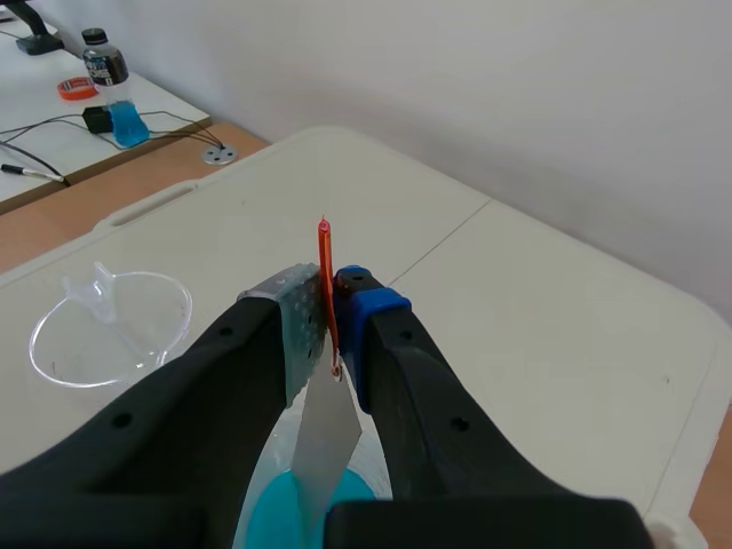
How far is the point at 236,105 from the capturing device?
0.989 m

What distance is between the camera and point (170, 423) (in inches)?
2.58

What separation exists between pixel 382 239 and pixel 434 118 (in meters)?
0.301

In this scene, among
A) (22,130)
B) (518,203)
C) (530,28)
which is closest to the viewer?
(530,28)

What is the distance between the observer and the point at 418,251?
0.454 m

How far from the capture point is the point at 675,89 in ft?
1.501

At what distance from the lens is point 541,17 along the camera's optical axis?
50.2 centimetres

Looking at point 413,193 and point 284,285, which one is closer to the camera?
point 284,285

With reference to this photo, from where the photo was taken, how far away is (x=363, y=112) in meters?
0.760

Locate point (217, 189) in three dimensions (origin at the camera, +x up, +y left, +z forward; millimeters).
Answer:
(94, 177, 510)

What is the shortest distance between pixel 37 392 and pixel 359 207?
1.094 feet

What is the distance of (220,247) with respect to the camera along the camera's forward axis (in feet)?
1.467

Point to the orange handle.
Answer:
[324,269]

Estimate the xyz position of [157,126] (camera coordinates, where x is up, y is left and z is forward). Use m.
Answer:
(0.328, 0.485, 0.999)

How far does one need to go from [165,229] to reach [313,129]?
251 mm

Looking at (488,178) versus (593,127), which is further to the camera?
(488,178)

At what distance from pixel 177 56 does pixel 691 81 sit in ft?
3.332

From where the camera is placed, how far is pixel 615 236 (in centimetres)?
58.8
